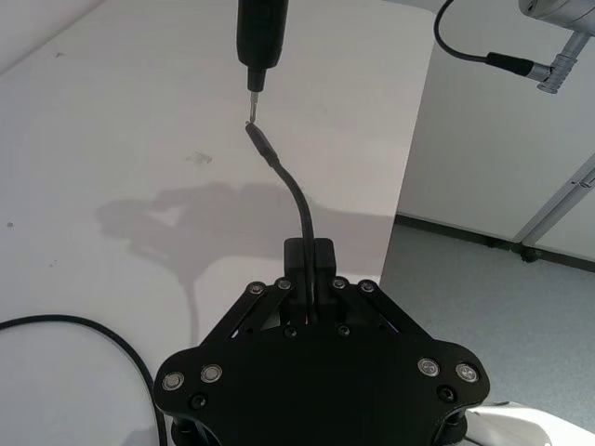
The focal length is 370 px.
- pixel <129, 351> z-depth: 0.265 m
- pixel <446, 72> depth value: 0.808 m
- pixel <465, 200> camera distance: 1.109 m
